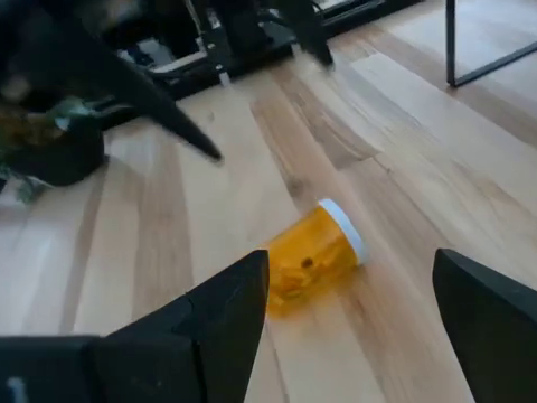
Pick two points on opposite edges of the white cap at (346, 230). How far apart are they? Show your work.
True span ~ 4.5 cm
Opposite edges: (326, 199), (365, 259)
Apparent span = sqrt((365 - 326)**2 + (259 - 199)**2) = 72 px
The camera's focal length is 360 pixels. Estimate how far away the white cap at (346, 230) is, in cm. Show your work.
Depth = focal length * true span / apparent span = 360 * 4.5 / 72 = 22.5 cm
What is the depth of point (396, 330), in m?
0.19
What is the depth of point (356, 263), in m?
0.22
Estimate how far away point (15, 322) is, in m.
0.27
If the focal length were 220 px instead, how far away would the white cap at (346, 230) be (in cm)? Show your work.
Depth = focal length * true span / apparent span = 220 * 4.5 / 72 = 13.8 cm
